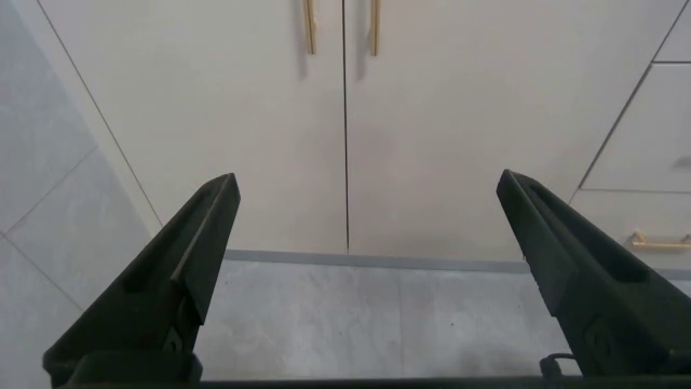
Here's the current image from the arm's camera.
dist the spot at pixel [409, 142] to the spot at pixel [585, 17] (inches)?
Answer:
approx. 10.5 in
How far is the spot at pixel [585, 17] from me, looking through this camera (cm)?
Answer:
approx. 41.8 cm
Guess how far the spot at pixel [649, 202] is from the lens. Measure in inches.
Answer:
approx. 24.0 in
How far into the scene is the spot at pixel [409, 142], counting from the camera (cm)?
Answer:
approx. 55.7 cm
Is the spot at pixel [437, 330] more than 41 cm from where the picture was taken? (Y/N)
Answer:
Y
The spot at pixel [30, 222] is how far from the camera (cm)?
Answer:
approx. 50.0 cm
